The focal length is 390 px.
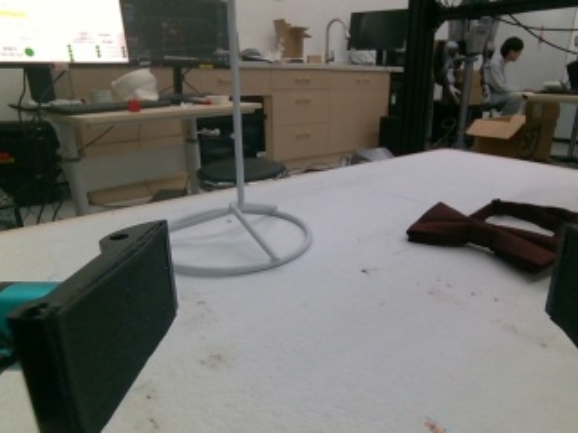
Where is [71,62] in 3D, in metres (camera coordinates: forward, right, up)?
(1.525, -0.813, 0.580)

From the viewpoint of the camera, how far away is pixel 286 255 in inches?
11.83

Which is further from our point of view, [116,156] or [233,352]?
[116,156]

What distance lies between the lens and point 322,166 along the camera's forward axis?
3.238 m

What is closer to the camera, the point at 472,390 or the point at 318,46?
the point at 472,390

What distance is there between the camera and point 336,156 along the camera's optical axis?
3.402 meters

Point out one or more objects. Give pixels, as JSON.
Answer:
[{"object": "bow tie", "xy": [466, 231]}]

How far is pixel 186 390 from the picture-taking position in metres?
0.180

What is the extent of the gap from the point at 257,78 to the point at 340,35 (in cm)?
124.3

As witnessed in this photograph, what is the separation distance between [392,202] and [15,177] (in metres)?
2.590

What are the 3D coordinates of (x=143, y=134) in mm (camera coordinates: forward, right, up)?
(2412, -865, 493)

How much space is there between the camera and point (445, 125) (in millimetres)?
3548

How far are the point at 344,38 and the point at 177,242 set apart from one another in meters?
3.701

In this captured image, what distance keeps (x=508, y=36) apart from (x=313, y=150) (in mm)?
2347

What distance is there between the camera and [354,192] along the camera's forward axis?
0.468 metres

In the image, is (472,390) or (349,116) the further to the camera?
(349,116)

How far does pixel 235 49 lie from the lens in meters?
0.297

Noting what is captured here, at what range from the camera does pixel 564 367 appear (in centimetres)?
18.3
